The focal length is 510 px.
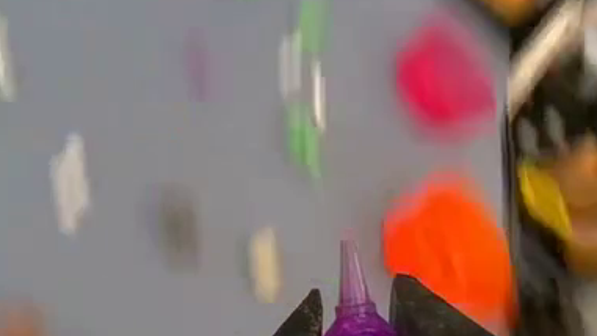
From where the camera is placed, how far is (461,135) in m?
0.568

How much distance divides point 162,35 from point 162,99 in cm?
5.3

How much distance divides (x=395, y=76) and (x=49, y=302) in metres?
0.397

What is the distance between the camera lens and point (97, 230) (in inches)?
10.54

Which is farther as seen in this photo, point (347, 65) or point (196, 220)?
point (347, 65)

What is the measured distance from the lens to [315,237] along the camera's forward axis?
0.366 metres

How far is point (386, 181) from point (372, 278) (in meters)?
0.097

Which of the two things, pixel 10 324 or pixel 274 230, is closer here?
pixel 10 324

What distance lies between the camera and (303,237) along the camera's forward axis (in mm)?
358

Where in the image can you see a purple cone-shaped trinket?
(354, 311)

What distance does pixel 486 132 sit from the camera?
609mm

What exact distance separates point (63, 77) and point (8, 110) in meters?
0.040

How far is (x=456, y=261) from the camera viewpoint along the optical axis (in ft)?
1.382

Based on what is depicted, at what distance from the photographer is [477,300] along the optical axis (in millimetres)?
411

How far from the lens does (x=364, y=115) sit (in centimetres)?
46.6

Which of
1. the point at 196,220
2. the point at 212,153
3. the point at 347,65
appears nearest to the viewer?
the point at 196,220

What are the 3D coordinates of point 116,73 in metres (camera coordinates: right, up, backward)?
(-0.113, 0.058, -0.319)

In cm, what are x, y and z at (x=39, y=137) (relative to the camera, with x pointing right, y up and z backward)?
(-13.9, 1.6, -27.0)
